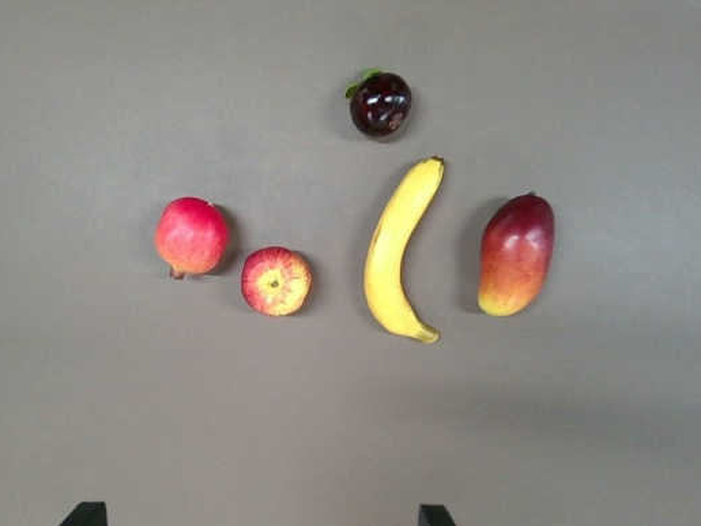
Does the width of the apple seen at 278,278 exceed 3.2 cm? Yes.
Locate the apple first; is the banana on its left or right side in the image? Right.
which way does the elongated red-yellow fruit seen at 519,232 need to move to get to the banana? left or right? Left.
